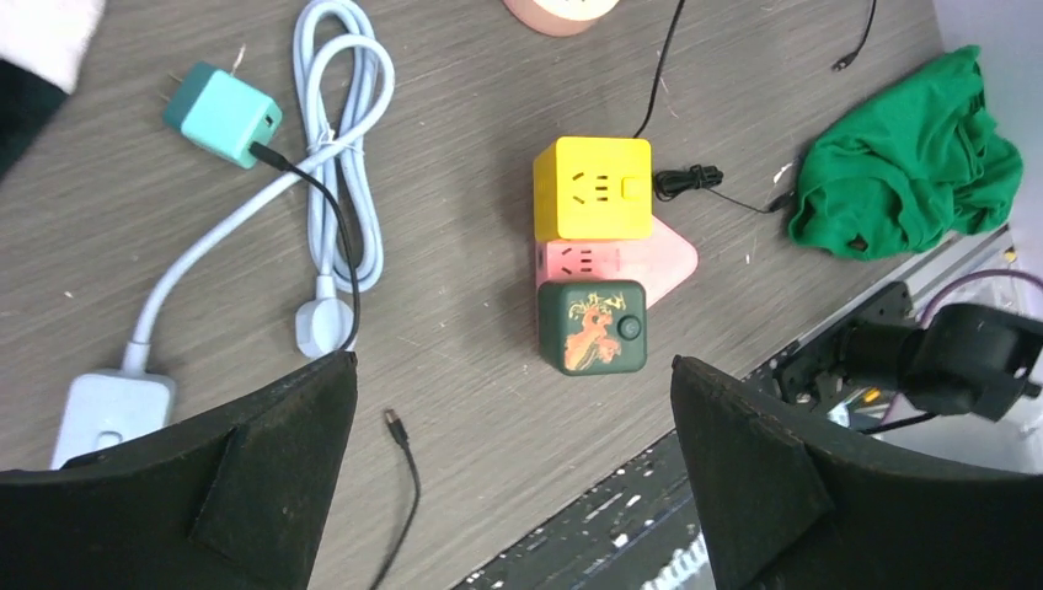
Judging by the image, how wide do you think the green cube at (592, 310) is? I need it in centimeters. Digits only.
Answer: 6.6
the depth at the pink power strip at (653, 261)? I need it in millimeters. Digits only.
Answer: 384
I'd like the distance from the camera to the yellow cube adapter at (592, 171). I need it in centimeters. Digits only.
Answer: 30.9
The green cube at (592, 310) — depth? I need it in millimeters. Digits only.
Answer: 314
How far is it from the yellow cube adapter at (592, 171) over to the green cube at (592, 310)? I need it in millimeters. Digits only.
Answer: 81
